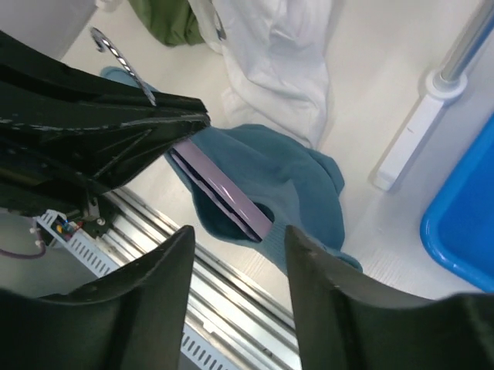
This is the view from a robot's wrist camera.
[request] In a horizontally flipped print of this photo, which half, right or left, should you tell a friend to check for the part of the blue bin at (457, 227)?
[reply] Left
[request] In a horizontally flipped, selfie-style version of this photo, is the metal hook at (148, 92) on the left or right?
[reply] Right
